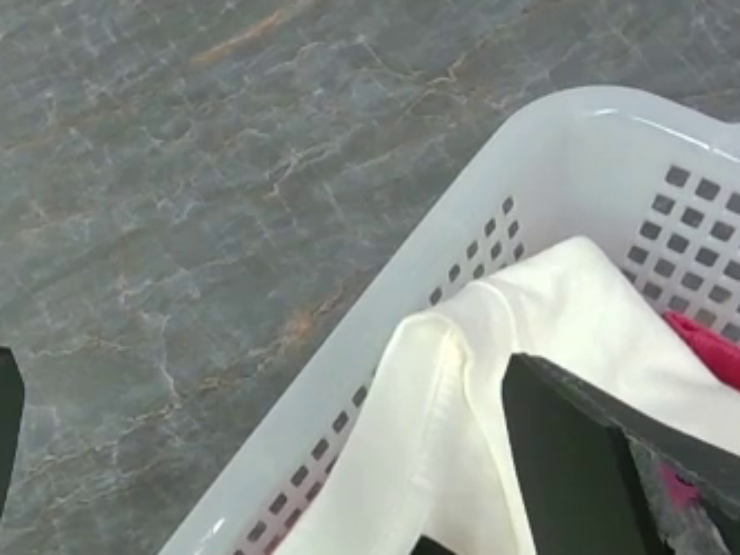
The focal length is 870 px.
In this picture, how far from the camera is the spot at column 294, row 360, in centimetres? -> 37.7 cm.
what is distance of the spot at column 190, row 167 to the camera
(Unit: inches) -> 16.8 in.
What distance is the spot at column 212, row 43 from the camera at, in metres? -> 0.461 m.
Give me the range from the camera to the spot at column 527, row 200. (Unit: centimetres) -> 30.6 cm.
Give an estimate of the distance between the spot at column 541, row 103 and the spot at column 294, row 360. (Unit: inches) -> 6.0 in.
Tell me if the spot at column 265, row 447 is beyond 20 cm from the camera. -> Yes.
